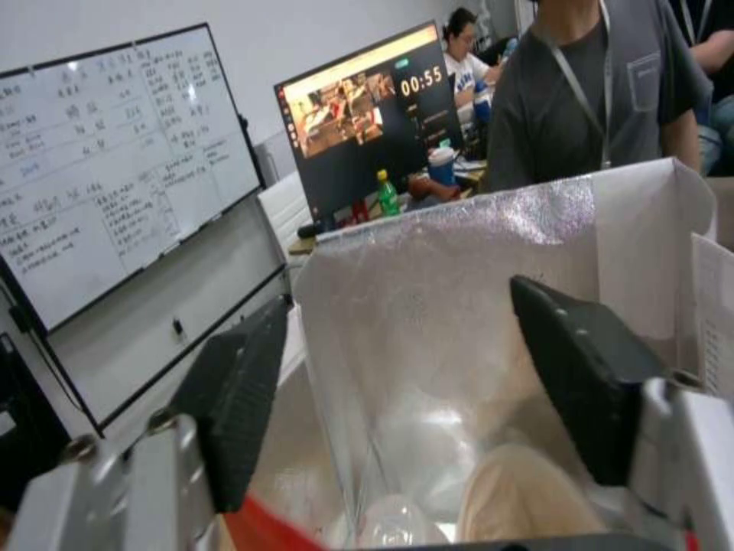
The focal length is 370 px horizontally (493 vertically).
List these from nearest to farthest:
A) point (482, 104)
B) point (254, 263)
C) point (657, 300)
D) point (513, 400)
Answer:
point (657, 300)
point (513, 400)
point (482, 104)
point (254, 263)

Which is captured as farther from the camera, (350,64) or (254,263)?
(254,263)

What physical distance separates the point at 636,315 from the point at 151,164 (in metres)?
2.493

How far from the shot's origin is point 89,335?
213.8cm

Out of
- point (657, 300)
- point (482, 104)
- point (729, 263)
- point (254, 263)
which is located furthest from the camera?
point (254, 263)

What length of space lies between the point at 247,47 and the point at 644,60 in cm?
268.1

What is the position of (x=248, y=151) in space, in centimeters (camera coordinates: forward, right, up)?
(272.0, -86.6, 69.5)

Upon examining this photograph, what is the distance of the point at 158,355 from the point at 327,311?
2495 millimetres

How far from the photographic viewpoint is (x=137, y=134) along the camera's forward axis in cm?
215.0

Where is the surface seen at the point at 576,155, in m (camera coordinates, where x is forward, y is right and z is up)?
(0.752, 0.428, 0.187)

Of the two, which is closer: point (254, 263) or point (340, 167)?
point (340, 167)

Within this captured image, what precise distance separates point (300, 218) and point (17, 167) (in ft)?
4.442

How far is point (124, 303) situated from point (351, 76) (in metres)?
1.867

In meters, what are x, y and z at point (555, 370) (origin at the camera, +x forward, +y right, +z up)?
(0.111, 0.057, -0.021)

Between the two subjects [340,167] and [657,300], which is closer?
[657,300]

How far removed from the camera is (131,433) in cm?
230.4

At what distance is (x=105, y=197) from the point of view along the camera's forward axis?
6.637 feet

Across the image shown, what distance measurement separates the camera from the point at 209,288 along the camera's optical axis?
2.700 m

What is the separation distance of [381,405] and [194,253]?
253.8cm

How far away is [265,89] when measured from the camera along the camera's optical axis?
287.6 cm

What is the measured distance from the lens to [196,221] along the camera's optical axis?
2.416 metres

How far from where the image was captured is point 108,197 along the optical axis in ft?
6.683

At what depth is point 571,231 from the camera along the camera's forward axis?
291mm
